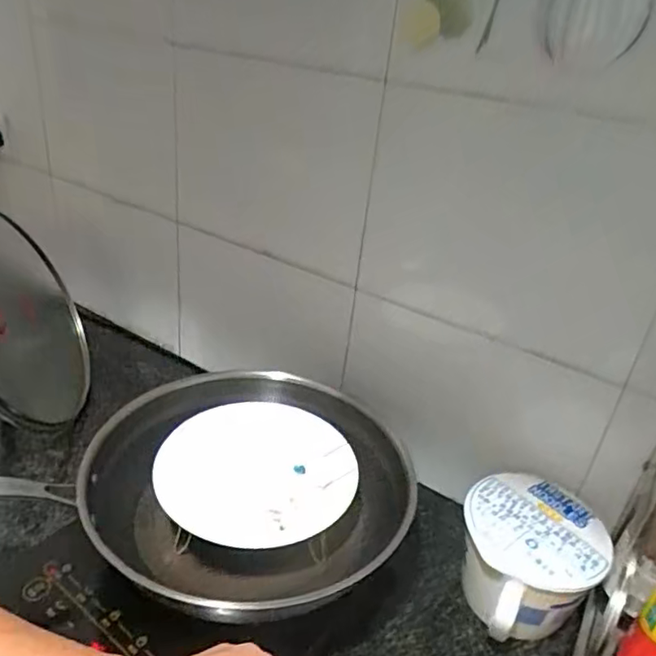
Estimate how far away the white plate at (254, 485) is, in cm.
58.6
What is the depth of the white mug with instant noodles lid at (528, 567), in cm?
60.9
